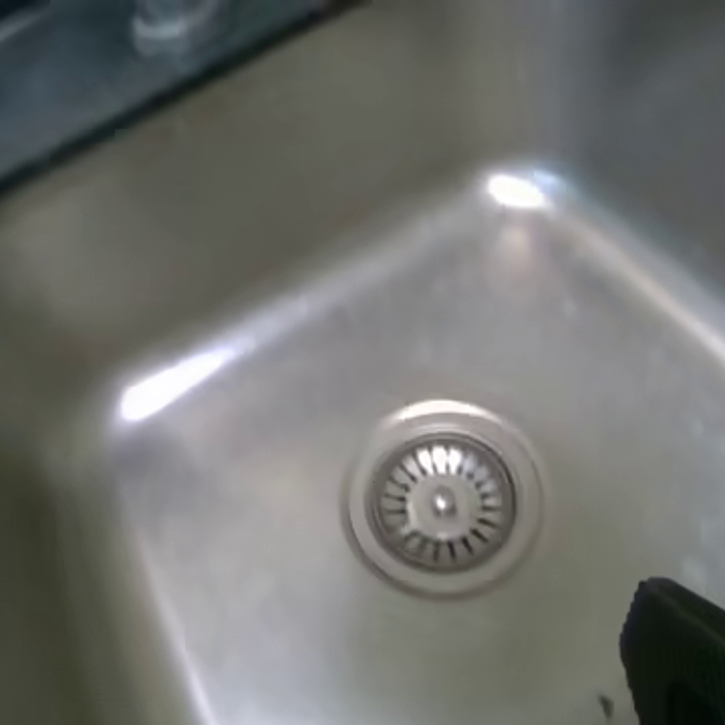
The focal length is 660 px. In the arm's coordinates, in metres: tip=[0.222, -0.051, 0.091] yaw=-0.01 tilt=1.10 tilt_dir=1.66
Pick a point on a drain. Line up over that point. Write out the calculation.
Drain: pixel (444, 498)
Going straight down, the gripper lands at: (447, 676)
Gap right in the image ≈ 0.002 m
Gap up in the image ≈ 0.089 m
Image right, in the arm's axes = (cos(yaw), sin(yaw)) = (cos(-0.01), sin(-0.01)) = (1.000, -0.010)
Image up, in the arm's axes = (-sin(yaw), cos(yaw)) = (0.010, 1.000)
Move = gap right × image right + gap up × image up = 0.002 × (1.000, -0.010) + 0.089 × (0.010, 1.000) = (0.003, 0.089) m
Goal = tip + move = (0.222, -0.051) + (0.003, 0.089) = (0.225, 0.038) m
Distance to move = √(0.003² + 0.089²) = 0.089 m
Lined up already (within 0.02 m)? 0.089 ≥ 0.02, so no
